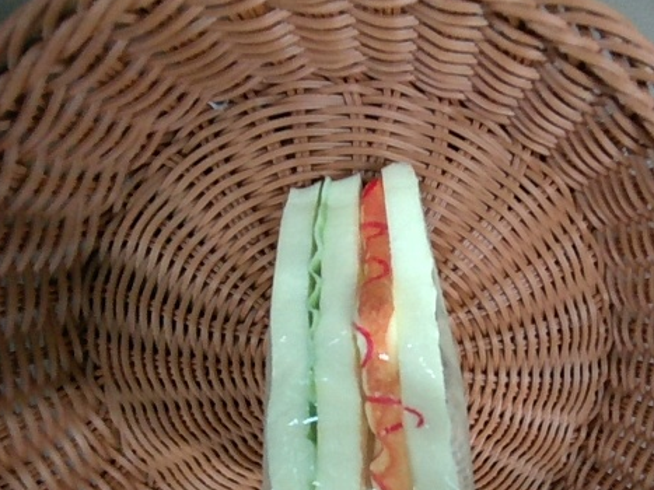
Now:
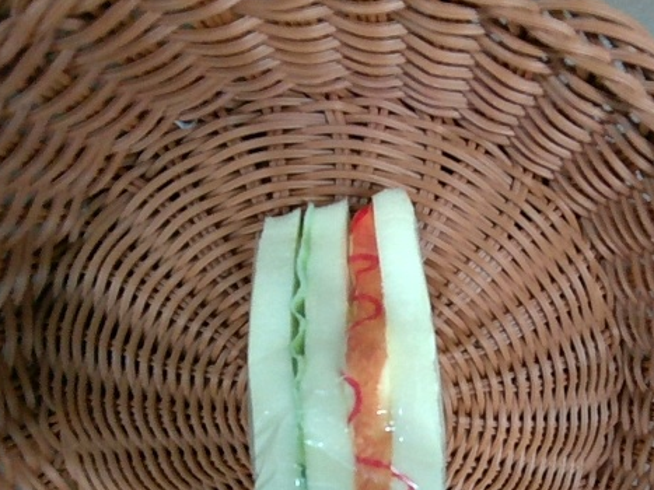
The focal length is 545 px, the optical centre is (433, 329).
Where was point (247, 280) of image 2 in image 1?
[273, 247]
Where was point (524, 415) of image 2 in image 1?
[522, 371]
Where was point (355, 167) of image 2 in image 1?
[370, 144]
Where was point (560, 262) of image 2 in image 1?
[555, 231]
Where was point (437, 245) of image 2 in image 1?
[444, 215]
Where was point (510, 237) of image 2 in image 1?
[510, 208]
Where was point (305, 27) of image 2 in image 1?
[329, 18]
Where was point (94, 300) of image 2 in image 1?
[136, 264]
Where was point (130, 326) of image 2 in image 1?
[168, 289]
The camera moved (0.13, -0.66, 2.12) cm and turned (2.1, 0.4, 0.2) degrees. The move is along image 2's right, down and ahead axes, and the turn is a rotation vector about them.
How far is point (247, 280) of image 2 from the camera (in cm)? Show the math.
Match in image 1: (273, 247)
Lens distortion: small
With the camera's turn undone = (273, 247) rotated by (-2.1, -0.4, -0.2) degrees = (269, 268)
Disparity in x = 269 − 247 = 22 px
Pixels from centre = 269 − 433 = -164 px
Depth = (focal length × move right − pixels from centre × move ahead) ÷ disparity = (545 × 0.13 − (-164) × 2.12) ÷ 22 = (70.85 − (-347.68)) ÷ 22 = 418.53 ÷ 22 = 19.0 cm
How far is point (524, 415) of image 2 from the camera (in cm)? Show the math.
Match in image 1: (522, 371)
Lens distortion: small
With the camera's turn undone = (522, 371) rotated by (-2.1, -0.4, -0.2) degrees = (519, 391)
Disparity in y = 391 − 415 = -24 px
Pixels from centre = 391 − 329 = 62 px
Depth = (focal length × move down − pixels from centre × move ahead) ÷ disparity = (545 × (-0.66) − 62 × 2.12) ÷ (-24) = (-359.7 − 131.44) ÷ (-24) = -491.14 ÷ (-24) = 20.5 cm
